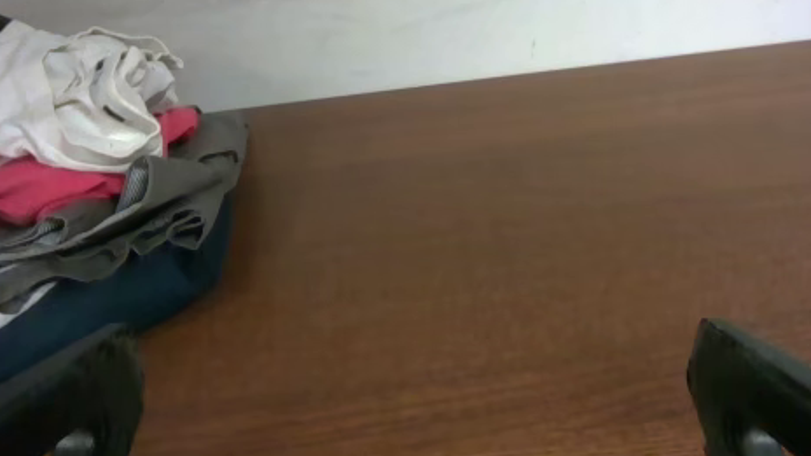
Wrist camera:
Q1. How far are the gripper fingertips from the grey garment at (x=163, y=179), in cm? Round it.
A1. It measures 28 centimetres.

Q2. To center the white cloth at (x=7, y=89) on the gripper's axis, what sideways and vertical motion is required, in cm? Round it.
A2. To center the white cloth at (x=7, y=89) on the tool axis, the gripper moves 27 centimetres to the left and 5 centimetres down.

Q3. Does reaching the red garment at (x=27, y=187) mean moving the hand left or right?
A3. Left, judging by the image.

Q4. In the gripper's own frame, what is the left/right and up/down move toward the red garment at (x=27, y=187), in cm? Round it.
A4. Go 23 centimetres to the left and 9 centimetres down.

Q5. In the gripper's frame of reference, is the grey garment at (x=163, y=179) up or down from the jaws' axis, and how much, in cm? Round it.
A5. You'd move 9 centimetres down.

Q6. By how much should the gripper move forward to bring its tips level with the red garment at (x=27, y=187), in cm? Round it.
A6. 21 centimetres from the fingertips.

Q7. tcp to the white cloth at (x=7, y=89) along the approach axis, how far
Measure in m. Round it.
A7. Something like 0.27 metres.

